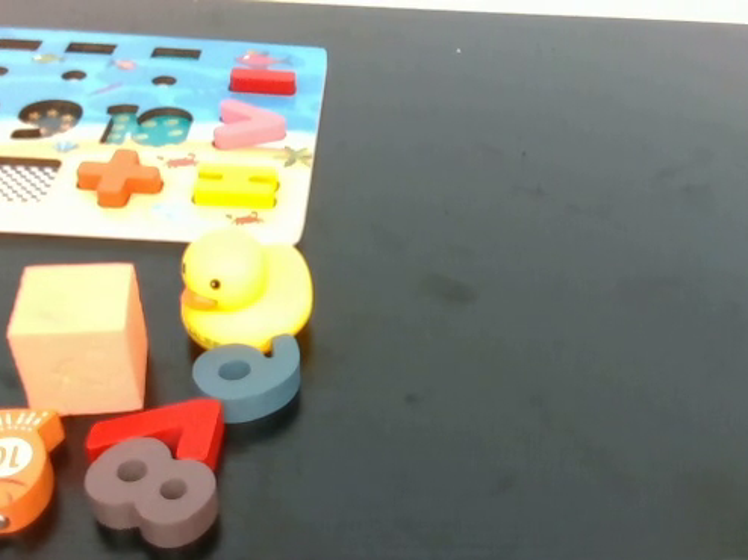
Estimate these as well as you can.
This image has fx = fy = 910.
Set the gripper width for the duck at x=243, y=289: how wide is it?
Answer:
approximately 4.1 cm
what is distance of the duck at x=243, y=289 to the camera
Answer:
approximately 28.4 cm
